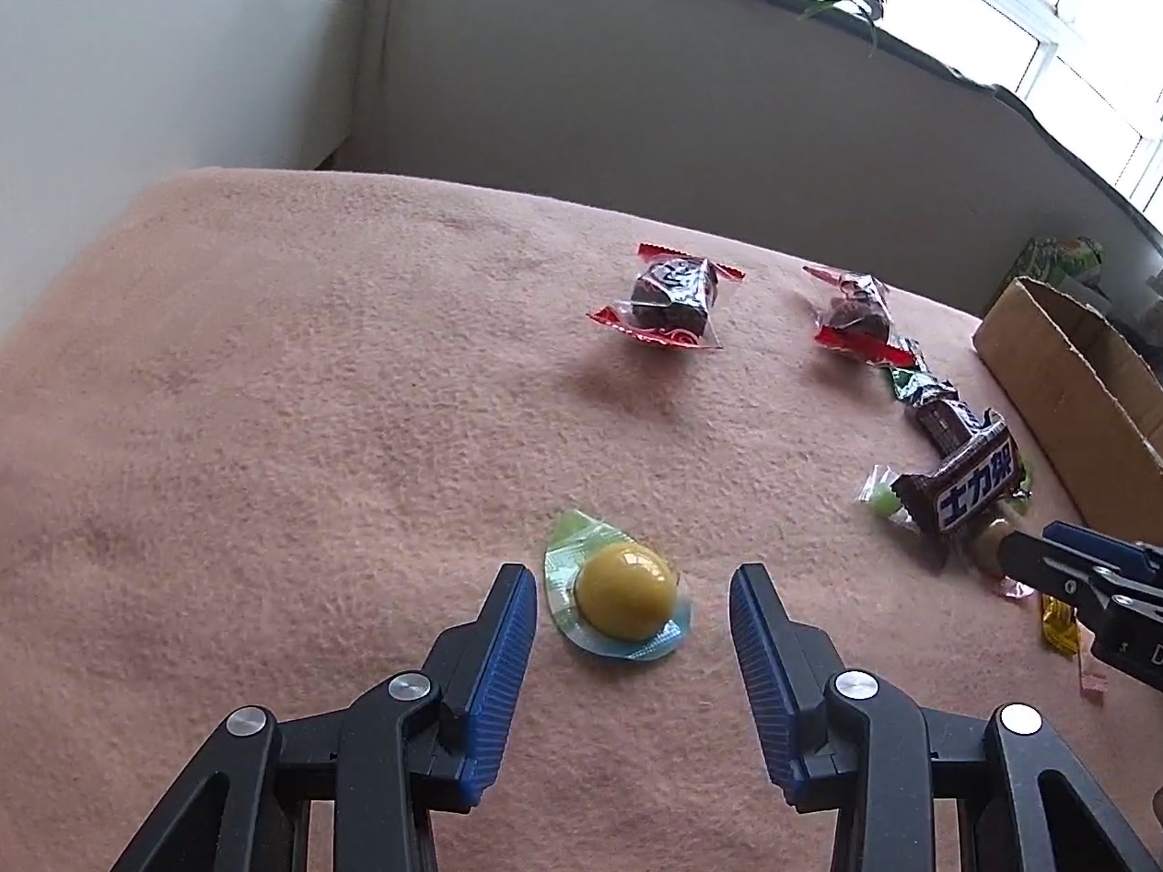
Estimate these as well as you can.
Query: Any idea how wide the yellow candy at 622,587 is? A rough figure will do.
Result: About 1 in.
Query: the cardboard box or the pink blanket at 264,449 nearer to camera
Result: The pink blanket.
